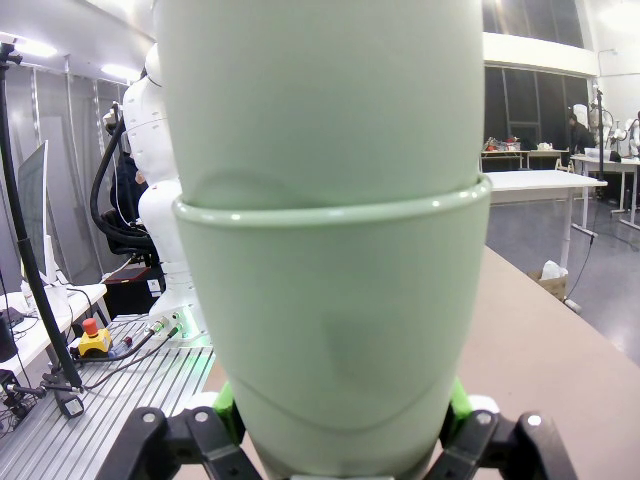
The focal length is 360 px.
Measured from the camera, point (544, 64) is 502 cm away.
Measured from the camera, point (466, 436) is 8 cm away.
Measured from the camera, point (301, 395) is 7 cm away.
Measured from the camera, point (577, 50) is 471 cm away.
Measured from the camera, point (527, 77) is 533 cm away.
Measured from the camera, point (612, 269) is 243 cm away.
